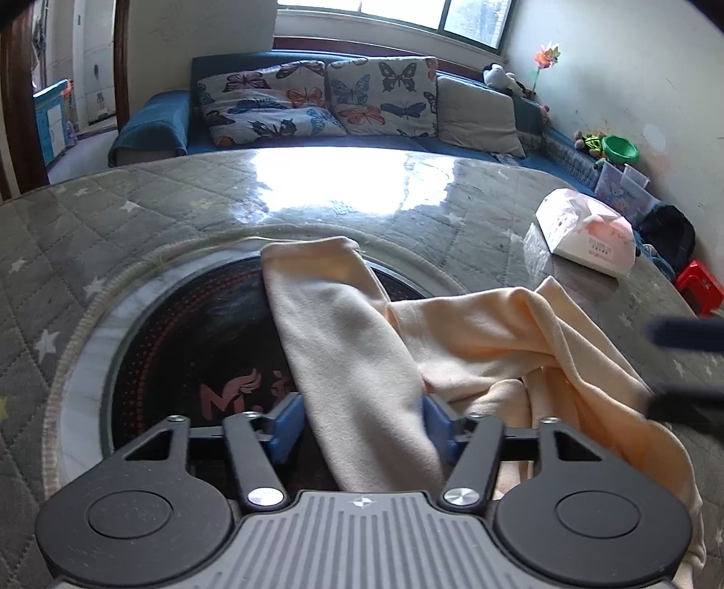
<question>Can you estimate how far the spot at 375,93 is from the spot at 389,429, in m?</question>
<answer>It's about 1.75 m.</answer>
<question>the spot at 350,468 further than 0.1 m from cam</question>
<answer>yes</answer>
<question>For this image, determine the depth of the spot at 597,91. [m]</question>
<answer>Estimated at 1.51 m.</answer>
